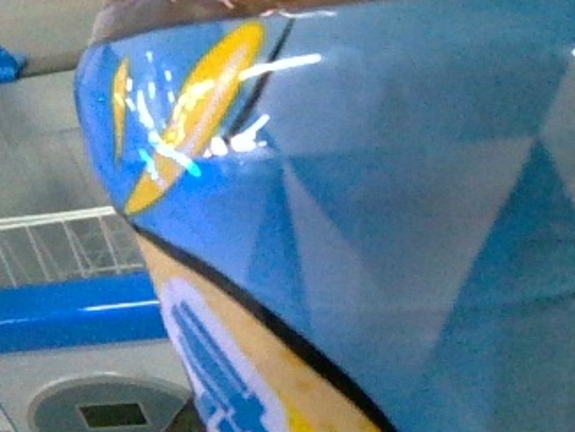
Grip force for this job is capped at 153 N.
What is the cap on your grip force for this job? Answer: My grip force is capped at 153 N.
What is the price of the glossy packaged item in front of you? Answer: Can't tell from the photo
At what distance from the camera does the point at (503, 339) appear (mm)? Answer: 58
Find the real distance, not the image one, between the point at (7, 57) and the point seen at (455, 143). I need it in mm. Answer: 621
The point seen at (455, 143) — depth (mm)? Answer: 55
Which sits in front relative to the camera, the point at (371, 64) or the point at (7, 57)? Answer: point at (371, 64)
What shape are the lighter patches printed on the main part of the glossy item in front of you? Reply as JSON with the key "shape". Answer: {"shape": "triangular"}
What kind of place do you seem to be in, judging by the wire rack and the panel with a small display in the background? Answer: Probably a shop, near a freezer
